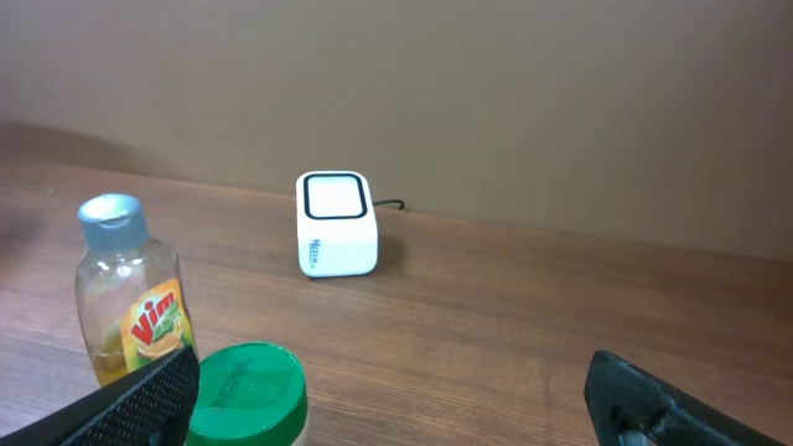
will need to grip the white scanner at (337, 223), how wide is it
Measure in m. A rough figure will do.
about 0.09 m
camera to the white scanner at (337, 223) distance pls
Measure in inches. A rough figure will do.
about 18 in
